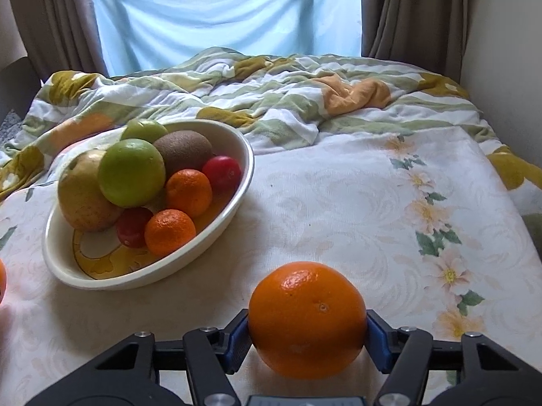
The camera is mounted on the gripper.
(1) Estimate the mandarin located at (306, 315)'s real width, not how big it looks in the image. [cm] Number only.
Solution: 4.9
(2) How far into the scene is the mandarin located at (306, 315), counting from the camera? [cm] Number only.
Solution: 11.2
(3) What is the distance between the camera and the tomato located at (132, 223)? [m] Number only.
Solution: 0.188
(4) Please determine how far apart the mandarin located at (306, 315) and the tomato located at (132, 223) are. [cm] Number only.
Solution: 15.2
